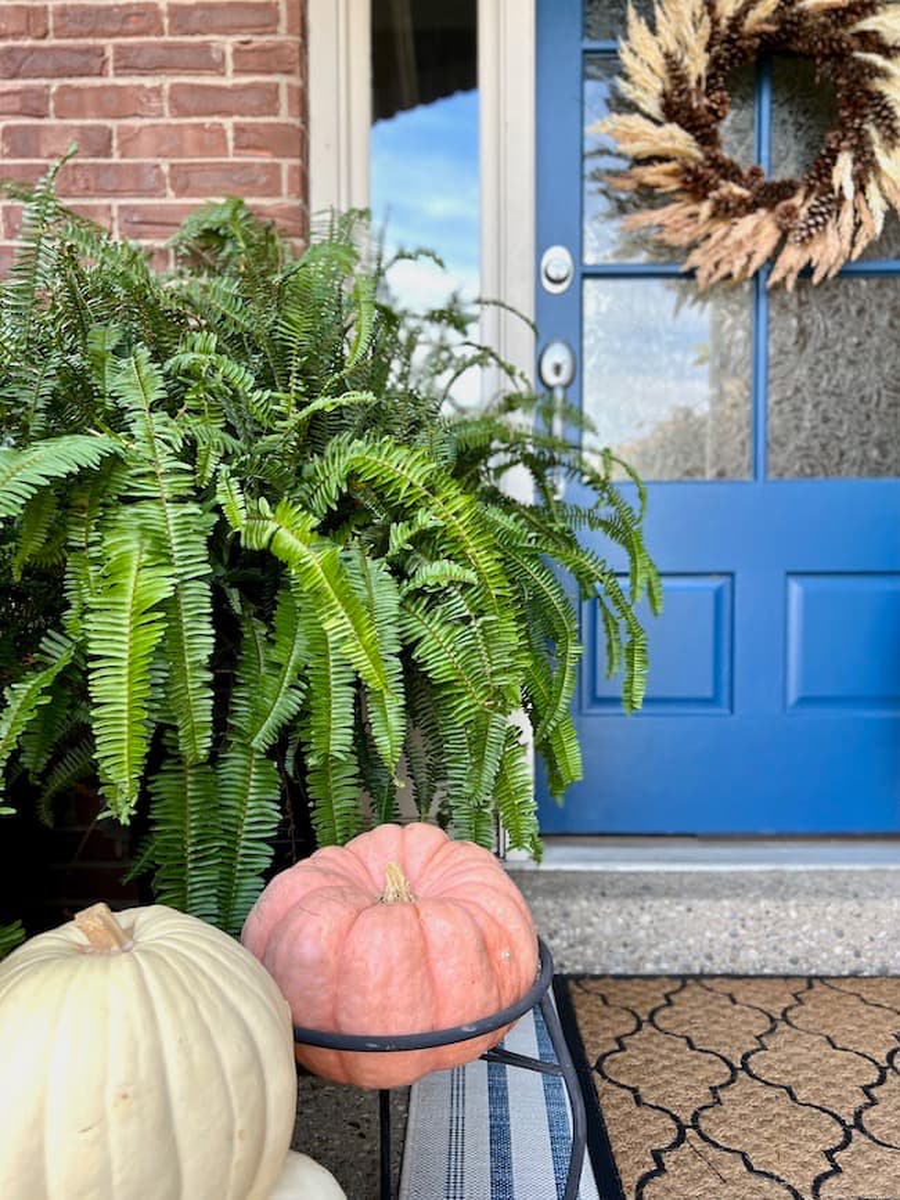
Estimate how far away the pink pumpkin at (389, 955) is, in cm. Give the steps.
Edges: (288, 1007), (523, 897)
Actual size ~ 23.8 cm
Size in the image = sqrt((523 - 288)**2 + (1007 - 897)**2) = 259 px
Focal length ~ 950 px
Depth = focal length * actual size / size in the image = 950 * 23.8 / 259 = 87.3 cm
